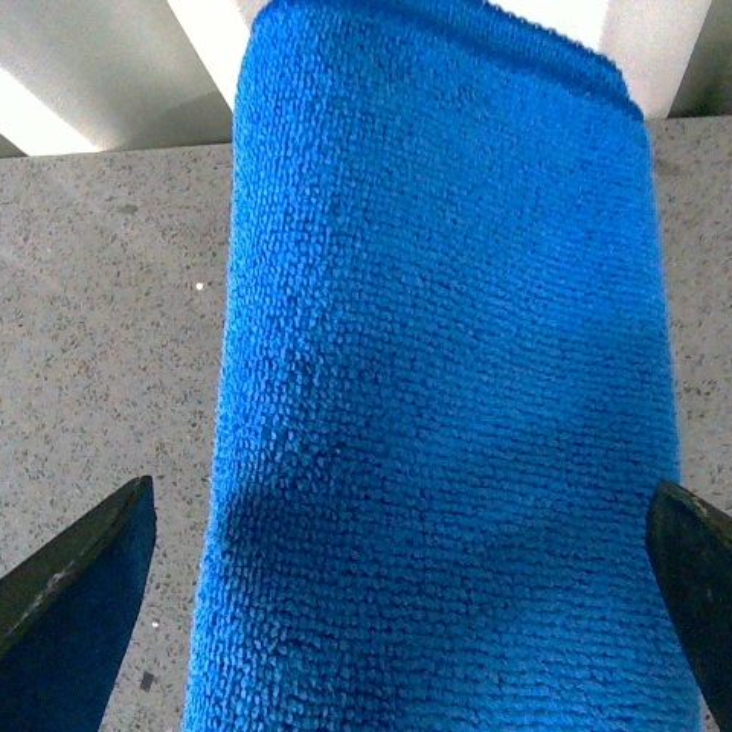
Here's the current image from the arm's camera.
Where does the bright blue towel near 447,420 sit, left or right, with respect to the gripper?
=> Right for the bright blue towel near 447,420.
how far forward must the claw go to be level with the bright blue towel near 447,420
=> Around 1.4 centimeters to go.
